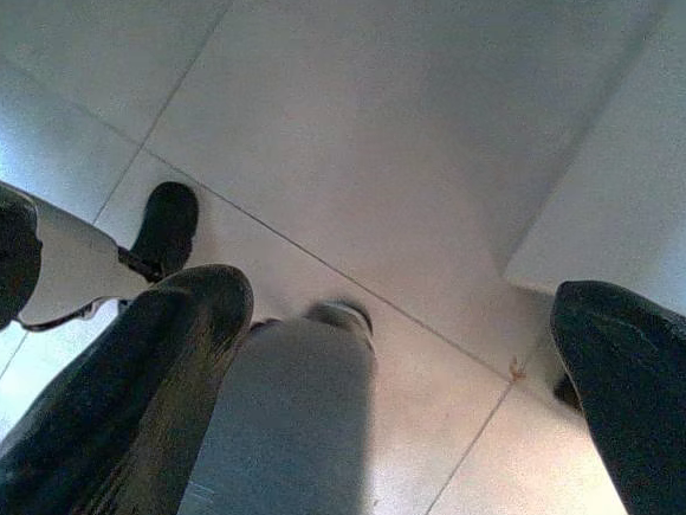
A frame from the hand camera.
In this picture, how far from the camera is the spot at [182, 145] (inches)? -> About 23.9 inches
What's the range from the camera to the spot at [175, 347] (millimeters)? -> About 68 millimeters
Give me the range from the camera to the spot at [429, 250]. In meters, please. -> About 0.592 meters
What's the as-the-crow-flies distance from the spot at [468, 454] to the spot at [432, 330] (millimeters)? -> About 160 millimeters
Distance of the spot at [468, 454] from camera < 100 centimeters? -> Yes
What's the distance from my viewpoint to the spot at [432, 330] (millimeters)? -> About 597 millimeters
